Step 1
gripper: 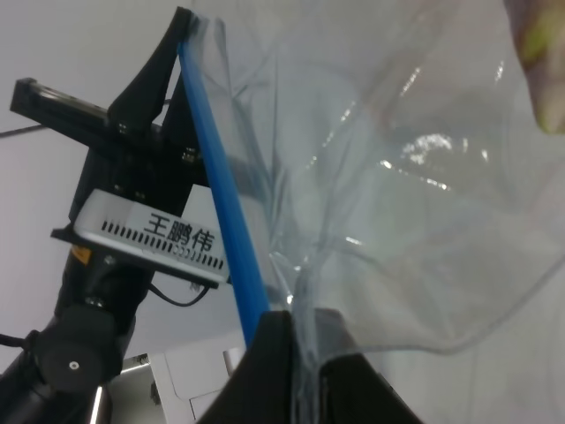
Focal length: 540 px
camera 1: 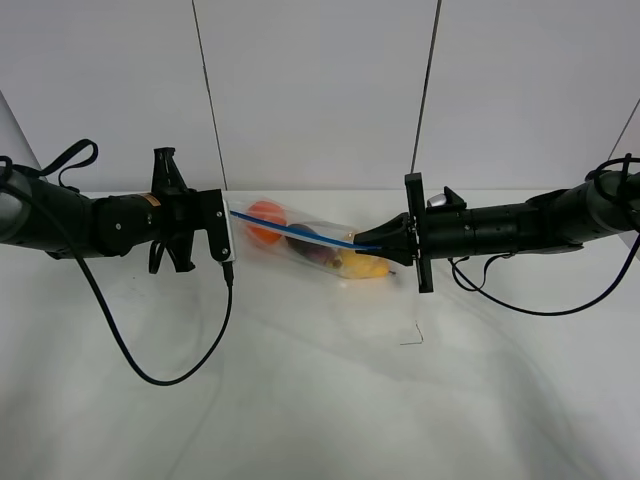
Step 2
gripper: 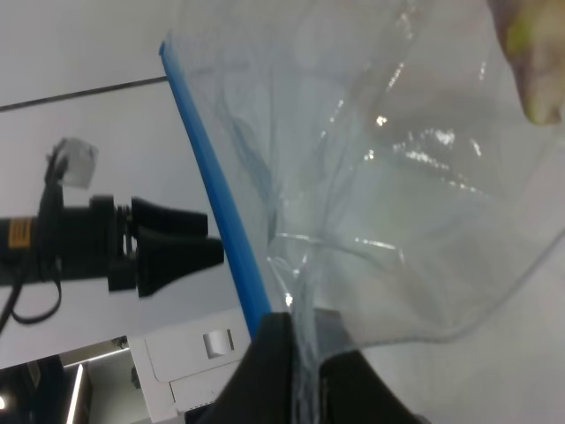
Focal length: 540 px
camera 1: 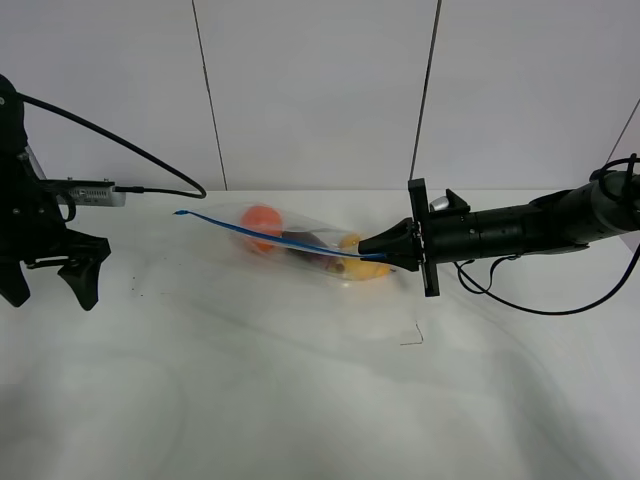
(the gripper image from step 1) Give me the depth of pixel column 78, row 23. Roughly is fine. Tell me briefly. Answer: It's 58 centimeters away.
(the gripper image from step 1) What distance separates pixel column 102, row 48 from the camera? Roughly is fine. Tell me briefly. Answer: Looks like 60 centimeters.
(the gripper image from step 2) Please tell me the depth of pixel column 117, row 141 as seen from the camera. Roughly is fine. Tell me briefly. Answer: Roughly 66 centimeters.
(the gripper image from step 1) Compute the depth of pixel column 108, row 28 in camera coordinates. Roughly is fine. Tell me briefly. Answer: Pixel column 108, row 28 sits about 59 centimeters away.
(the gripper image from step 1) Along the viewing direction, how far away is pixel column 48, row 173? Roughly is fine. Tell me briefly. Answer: 64 centimeters.
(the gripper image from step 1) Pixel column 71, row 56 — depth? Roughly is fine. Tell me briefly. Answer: Around 59 centimeters.
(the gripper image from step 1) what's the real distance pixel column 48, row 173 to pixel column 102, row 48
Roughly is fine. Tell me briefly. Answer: That's roughly 16 centimeters.
